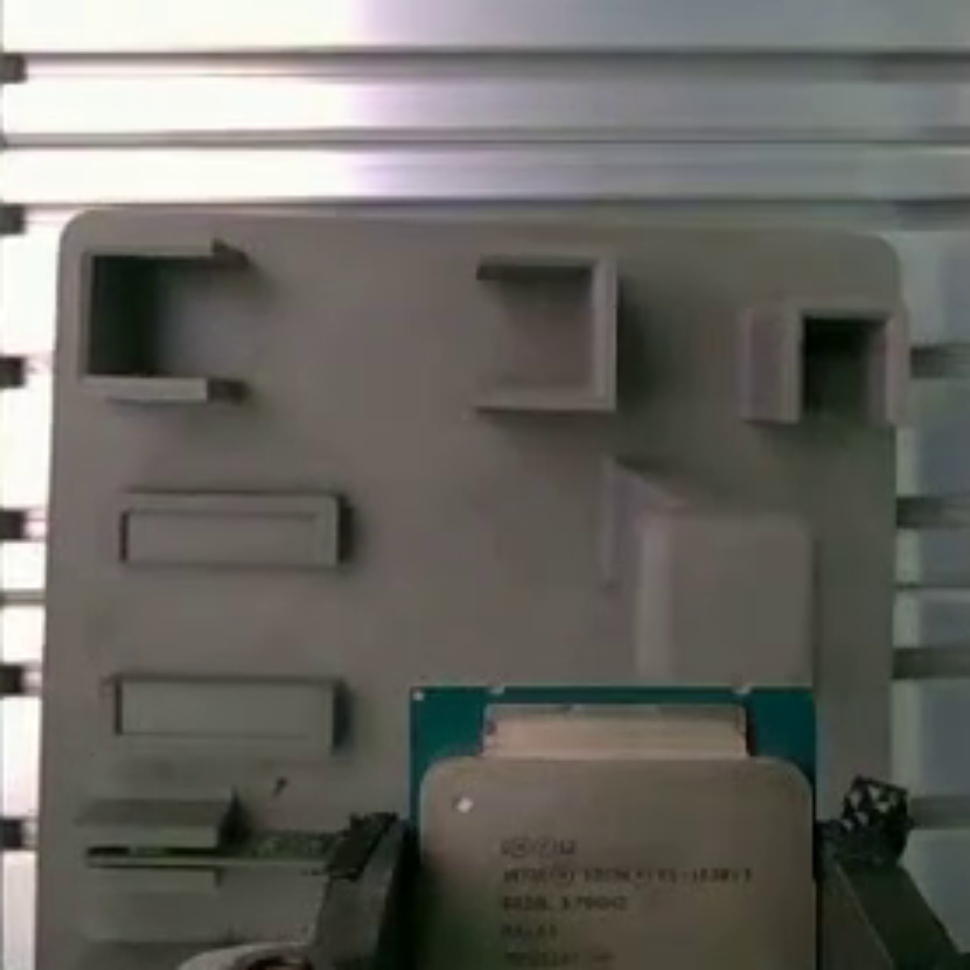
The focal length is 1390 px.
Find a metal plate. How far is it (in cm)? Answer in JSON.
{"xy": [614, 957], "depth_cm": 14.7}
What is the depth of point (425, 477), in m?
0.358
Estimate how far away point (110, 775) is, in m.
0.352
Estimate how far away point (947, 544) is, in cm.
36.9
